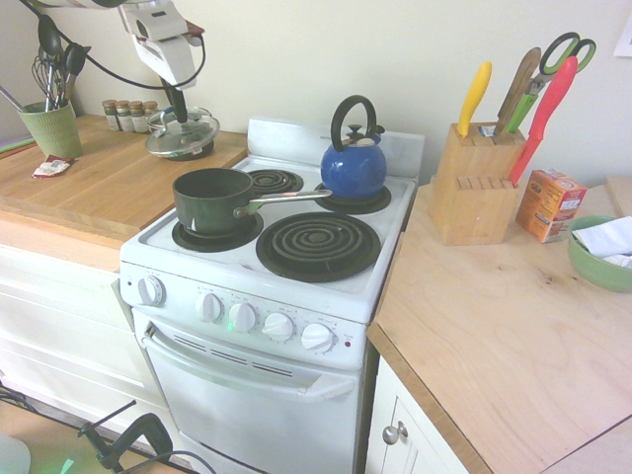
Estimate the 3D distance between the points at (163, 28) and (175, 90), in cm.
13.9
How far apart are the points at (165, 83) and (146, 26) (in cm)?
13.8
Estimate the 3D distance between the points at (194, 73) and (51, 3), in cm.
20.8
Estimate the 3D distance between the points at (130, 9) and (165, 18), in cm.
5.8
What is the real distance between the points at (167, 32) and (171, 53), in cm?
3.0
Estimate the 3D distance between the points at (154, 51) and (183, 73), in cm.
8.3
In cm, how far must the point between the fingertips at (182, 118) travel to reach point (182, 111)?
2.0
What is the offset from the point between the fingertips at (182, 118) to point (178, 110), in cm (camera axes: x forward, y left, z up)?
-2.4, -0.1, 0.8
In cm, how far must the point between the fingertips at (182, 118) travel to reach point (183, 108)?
2.6
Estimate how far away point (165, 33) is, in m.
0.592
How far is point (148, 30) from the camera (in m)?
0.580
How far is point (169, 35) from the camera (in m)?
0.599
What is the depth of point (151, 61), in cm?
69.1
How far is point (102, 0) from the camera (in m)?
0.521
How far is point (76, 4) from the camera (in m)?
0.541
